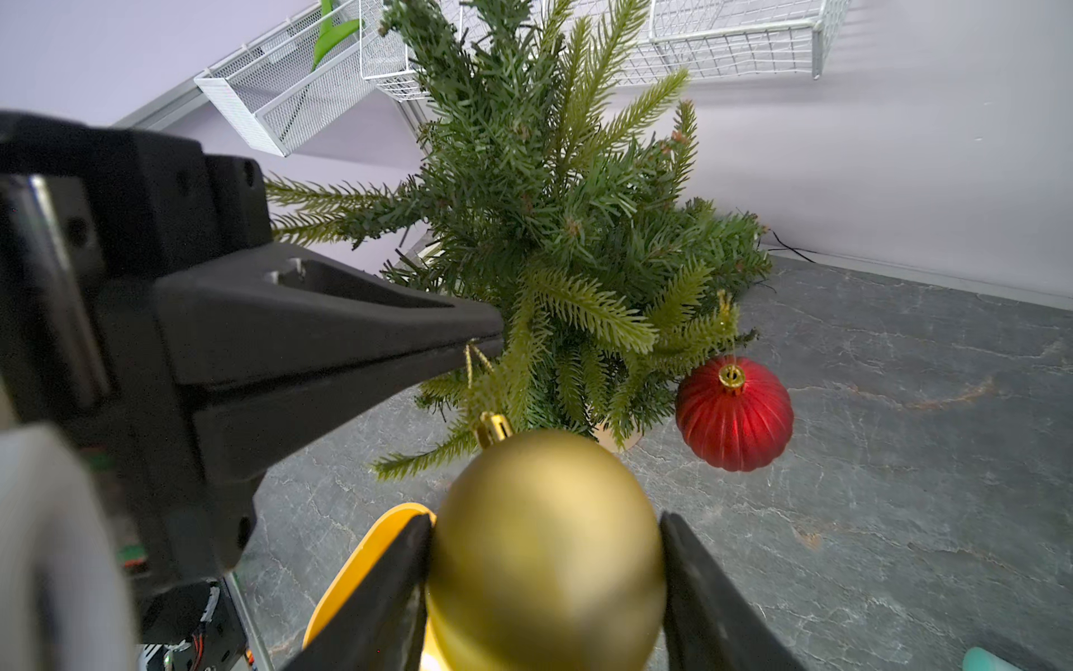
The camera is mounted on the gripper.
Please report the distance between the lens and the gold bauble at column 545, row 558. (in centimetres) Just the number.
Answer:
7.1
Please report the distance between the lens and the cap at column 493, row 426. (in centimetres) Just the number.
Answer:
9.7
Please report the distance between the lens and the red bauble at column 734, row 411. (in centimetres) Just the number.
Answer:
17.9
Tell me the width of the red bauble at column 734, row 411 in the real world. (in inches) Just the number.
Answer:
2.1
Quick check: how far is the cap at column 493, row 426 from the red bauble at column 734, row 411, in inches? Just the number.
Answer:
5.3
